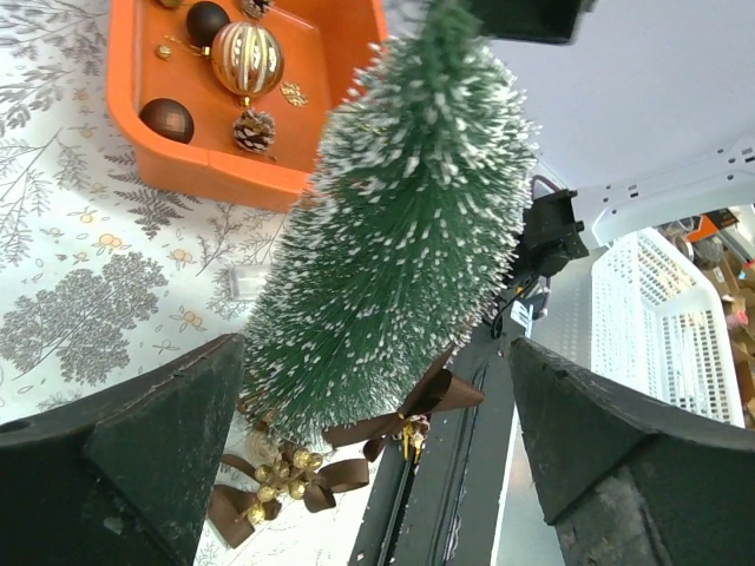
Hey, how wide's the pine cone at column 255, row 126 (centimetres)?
The width across the pine cone at column 255, row 126 works out to 4 centimetres.
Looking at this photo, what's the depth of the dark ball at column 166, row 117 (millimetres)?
From the lens, the dark ball at column 166, row 117 is about 417 millimetres away.
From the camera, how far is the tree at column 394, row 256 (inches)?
The tree at column 394, row 256 lies at roughly 5 inches from the camera.
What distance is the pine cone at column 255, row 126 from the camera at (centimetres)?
Relative to the camera, the pine cone at column 255, row 126 sits at a depth of 47 centimetres.
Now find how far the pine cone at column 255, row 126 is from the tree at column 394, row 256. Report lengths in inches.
The tree at column 394, row 256 and the pine cone at column 255, row 126 are 15 inches apart.
